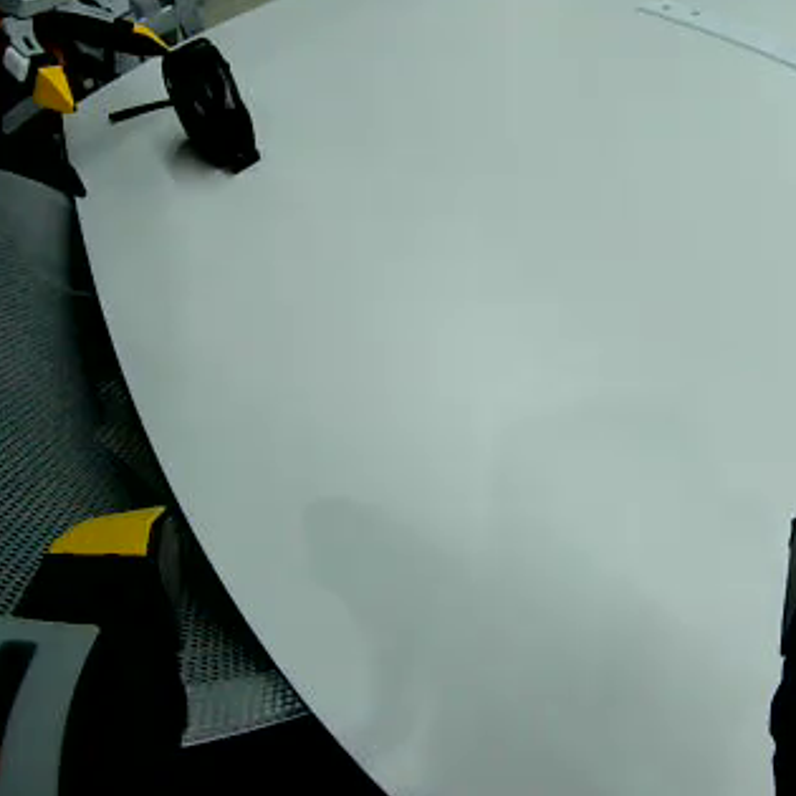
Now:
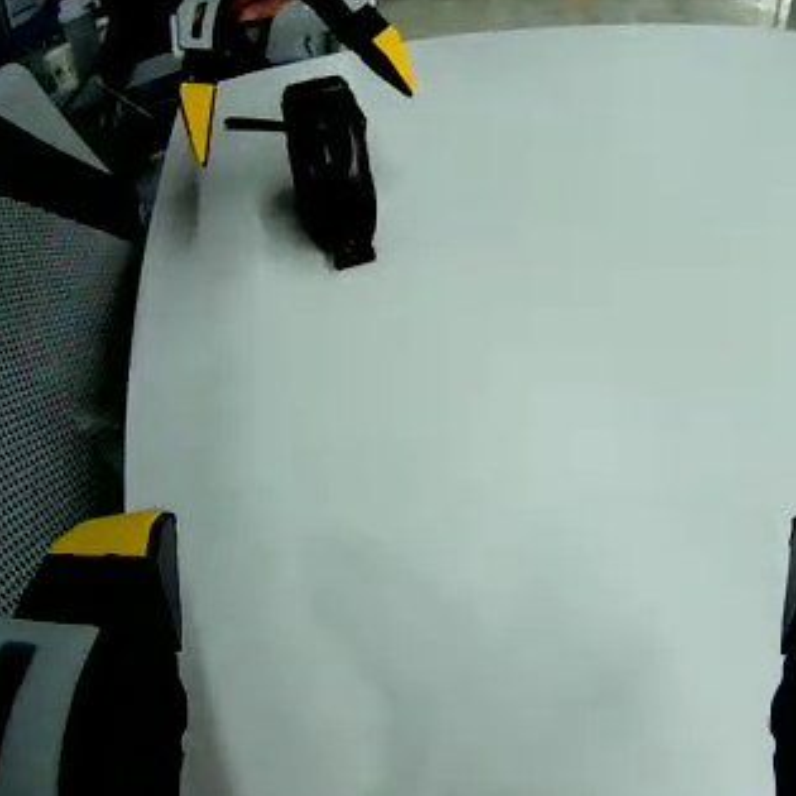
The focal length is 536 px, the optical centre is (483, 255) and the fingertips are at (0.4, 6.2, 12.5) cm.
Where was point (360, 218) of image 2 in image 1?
[242, 137]
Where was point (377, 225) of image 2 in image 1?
[257, 140]
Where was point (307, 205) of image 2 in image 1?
[198, 138]
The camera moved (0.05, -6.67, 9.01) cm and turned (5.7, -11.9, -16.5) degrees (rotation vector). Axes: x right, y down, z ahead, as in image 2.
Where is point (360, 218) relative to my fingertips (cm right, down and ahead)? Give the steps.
Same point in image 1: (242, 137)
Lens distortion: too large to triangulate
Estimated depth ≈ 29.8 cm
Right of the camera ≈ -7.0 cm
Down from the camera ≈ -2.1 cm
From the fingertips = (right, down, depth) - fingertips = (-7.0, -2.1, 29.8) - (0.4, 6.2, 12.5) = (-7.4, -8.3, 17.3) cm
Between the fingers? no
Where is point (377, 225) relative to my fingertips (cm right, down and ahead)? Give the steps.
Same point in image 1: (257, 140)
Lens distortion: too large to triangulate
Estimated depth ≈ 32.0 cm
Right of the camera = (x - centre x) · depth / focal length = (377 - 483) · 32.0 / 536 = -6.3 cm
Down from the camera = (y - centre y) · depth / focal length = (225 - 255) · 32.0 / 536 = -1.8 cm
From the fingertips = (right, down, depth) - fingertips = (-6.3, -1.8, 32.0) - (0.4, 6.2, 12.5) = (-6.7, -8.0, 19.5) cm
Between the fingers? no
